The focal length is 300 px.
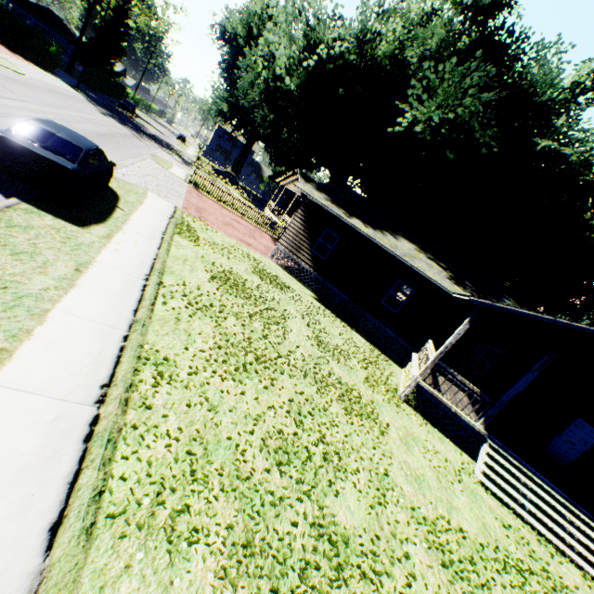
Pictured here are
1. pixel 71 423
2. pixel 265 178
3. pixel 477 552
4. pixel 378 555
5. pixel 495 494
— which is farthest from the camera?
pixel 265 178

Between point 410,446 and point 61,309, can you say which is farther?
point 410,446

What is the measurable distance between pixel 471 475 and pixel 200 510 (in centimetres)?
930

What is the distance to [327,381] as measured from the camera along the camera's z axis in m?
8.77

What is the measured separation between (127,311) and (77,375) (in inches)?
79.0

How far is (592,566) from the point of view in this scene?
882 centimetres

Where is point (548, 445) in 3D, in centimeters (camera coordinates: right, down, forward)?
(1172, 696, 1387)

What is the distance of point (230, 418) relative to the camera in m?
5.32

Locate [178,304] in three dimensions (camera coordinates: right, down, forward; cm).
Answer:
(-300, 20, 752)

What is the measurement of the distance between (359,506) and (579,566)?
28.2ft

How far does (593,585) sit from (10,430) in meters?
13.6

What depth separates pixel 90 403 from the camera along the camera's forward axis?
3920mm

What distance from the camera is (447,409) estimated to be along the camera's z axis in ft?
35.5

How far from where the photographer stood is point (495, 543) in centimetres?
696

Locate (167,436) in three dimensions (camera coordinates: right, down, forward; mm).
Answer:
(-1868, 2015, 4285)

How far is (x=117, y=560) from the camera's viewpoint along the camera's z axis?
2.88 meters

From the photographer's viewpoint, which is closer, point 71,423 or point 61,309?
point 71,423

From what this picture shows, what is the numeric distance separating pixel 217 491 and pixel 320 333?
8.59 metres

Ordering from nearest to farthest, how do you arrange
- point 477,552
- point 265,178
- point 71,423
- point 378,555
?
point 71,423 < point 378,555 < point 477,552 < point 265,178

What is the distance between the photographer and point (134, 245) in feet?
28.3

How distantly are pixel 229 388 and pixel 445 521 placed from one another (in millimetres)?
5557

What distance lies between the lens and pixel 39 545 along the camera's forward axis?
2.59 metres

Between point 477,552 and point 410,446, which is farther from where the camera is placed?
point 410,446
